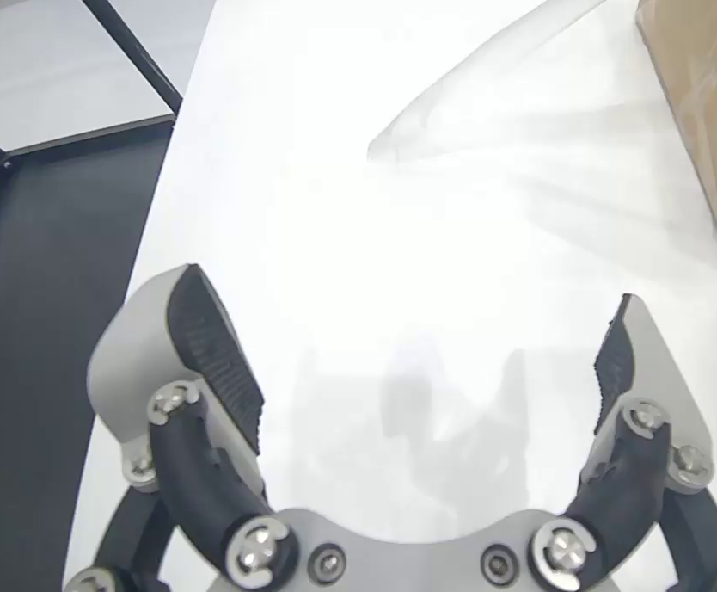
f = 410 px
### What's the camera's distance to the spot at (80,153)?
70.9 cm

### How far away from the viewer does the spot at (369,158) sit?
29.8 cm

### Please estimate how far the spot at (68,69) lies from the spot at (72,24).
33.8 cm

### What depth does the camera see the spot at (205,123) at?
35.9 cm

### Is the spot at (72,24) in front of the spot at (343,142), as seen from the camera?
no

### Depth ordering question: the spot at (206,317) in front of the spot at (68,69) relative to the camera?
yes

